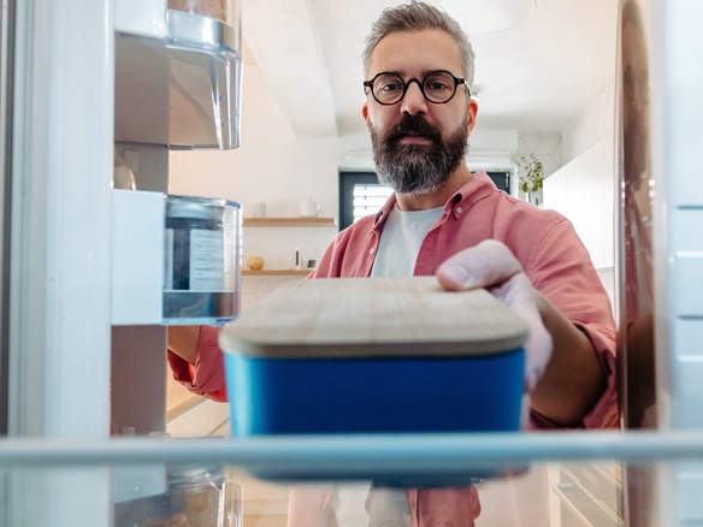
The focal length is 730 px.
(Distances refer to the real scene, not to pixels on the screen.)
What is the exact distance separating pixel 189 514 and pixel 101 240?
0.30 meters

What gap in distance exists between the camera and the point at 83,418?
551 millimetres

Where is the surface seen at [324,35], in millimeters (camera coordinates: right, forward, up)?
(-106, 2912, 904)

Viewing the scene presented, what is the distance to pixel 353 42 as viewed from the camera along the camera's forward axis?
9.77ft

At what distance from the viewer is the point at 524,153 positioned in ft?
14.7

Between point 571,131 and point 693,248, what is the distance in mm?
4048

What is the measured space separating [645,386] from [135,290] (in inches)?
15.8

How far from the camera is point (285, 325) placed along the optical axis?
312mm

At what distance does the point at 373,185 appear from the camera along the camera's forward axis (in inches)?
177

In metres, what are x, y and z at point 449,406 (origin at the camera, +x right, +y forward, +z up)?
(0.04, 0.29, -0.06)

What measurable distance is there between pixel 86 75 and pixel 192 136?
0.39 meters

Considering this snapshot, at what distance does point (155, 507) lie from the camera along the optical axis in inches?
27.3

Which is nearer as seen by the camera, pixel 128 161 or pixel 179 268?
pixel 179 268

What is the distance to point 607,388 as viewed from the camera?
30.6 inches

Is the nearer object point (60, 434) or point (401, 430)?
point (401, 430)

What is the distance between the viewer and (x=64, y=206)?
539 millimetres

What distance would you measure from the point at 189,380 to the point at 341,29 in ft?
7.05

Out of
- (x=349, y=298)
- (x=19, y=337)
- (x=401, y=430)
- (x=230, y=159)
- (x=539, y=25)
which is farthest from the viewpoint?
(x=230, y=159)

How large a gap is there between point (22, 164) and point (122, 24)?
140 millimetres

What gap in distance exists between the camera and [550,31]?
288 cm

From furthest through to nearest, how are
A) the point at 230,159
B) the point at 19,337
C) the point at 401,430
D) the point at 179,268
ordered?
1. the point at 230,159
2. the point at 179,268
3. the point at 19,337
4. the point at 401,430

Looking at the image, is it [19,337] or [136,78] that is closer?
[19,337]

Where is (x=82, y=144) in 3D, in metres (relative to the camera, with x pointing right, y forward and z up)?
(-0.20, 0.54, 0.09)
